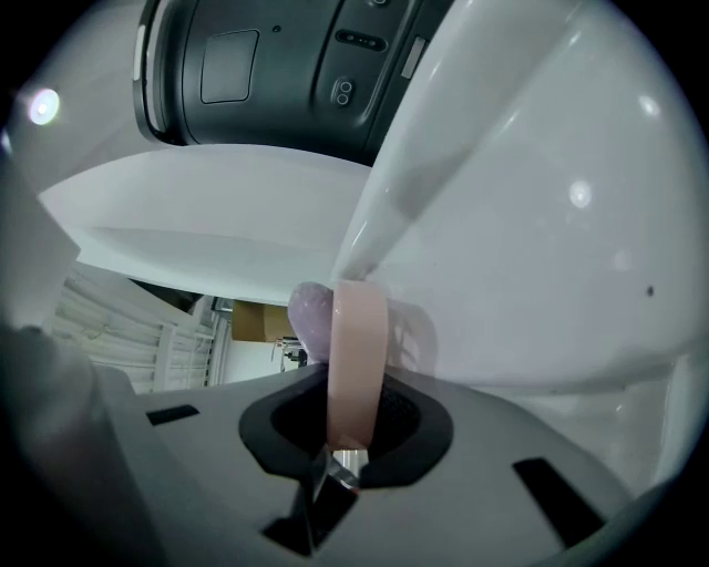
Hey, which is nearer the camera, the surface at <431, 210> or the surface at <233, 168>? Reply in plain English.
That's the surface at <431, 210>.
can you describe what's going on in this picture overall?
it's a fisheye view from a gripper up close to some glossy white surfaces, with a dark device along the top. a pale pink strip and a purplish rounded piece stick up in the middle, by the gripper's dark opening. off to the left there's a bit of the room with white curtains and something cardboard-brown.
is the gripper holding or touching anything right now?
there's a pale pink strip and a purplish rounded piece at the gripper, but it's hard to tell if either is being held or is part of the gripper itself.
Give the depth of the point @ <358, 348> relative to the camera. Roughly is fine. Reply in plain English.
About 0.08 metres from the camera.
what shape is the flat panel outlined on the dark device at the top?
it's roughly a rectangle with rounded corners.
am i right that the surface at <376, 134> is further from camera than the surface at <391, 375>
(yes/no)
yes
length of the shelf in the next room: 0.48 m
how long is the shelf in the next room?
the shelf in the next room is 0.48 m long.
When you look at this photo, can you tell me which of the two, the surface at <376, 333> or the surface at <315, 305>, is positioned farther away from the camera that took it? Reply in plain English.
Probably the surface at <315, 305>.
